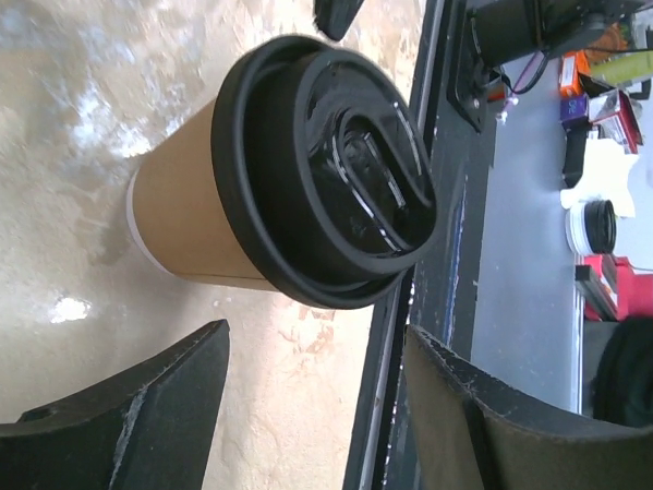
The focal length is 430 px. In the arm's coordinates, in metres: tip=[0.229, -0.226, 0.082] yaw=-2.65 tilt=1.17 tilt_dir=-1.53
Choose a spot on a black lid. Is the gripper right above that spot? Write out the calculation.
Black lid: pixel (321, 158)
Where the gripper would land: (200, 331)
Error right in the picture ≈ -0.026 m (measured in the arm's xy plane; from this camera angle, the point appears right of the landing spot)
Error up in the picture ≈ 0.049 m
Picture right, in the arm's axes = (cos(yaw), sin(yaw)) = (cos(-2.65), sin(-2.65)) = (-0.882, -0.472)
Picture up, in the arm's axes = (-sin(yaw), cos(yaw)) = (0.472, -0.882)
Move = error right × picture right + error up × picture up = -0.026 × (-0.882, -0.472) + 0.049 × (0.472, -0.882) = (0.046, -0.031) m
Target = tip + move = (0.229, -0.226) + (0.046, -0.031) = (0.275, -0.257) m
Distance to move = √(0.046² + (-0.031)²) = 0.055 m
Lined up (within 0.02 m)? 0.055 ≥ 0.02, so no
